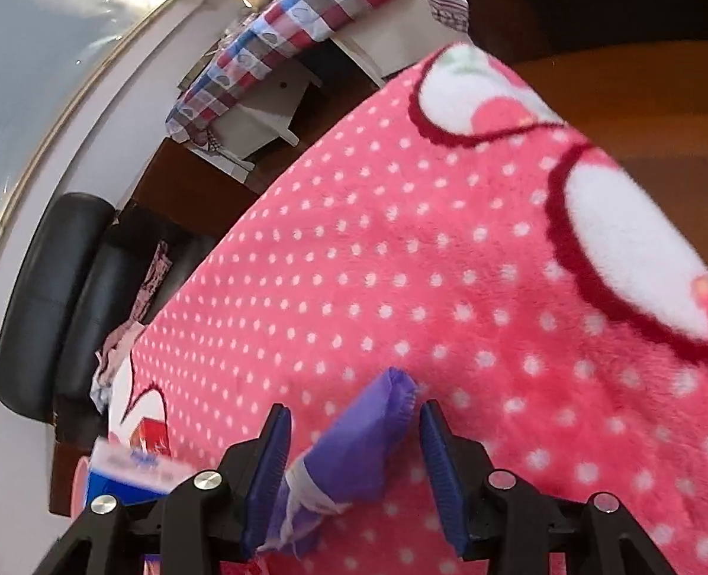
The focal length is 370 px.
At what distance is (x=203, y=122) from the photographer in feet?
4.621

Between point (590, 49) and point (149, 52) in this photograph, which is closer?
point (590, 49)

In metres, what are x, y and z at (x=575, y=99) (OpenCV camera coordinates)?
(0.525, -0.463, 0.671)

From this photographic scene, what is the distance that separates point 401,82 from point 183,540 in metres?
0.245

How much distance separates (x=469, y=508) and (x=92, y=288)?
127.9 centimetres

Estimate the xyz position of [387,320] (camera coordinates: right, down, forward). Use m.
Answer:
(0.015, 0.015, 0.161)

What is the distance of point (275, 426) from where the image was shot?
101mm

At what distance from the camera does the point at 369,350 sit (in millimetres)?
162

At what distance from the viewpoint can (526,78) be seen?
2.619ft

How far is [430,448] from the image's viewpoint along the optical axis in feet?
0.326

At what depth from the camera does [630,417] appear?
80mm

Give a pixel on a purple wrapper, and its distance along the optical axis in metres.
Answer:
(353, 454), 0.111 metres

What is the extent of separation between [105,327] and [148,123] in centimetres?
98.9

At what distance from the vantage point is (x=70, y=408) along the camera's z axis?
32.49 inches

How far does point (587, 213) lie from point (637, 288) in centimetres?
3.3

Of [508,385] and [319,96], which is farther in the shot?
[319,96]

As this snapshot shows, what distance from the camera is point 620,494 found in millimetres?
72

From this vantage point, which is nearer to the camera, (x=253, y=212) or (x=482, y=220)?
(x=482, y=220)
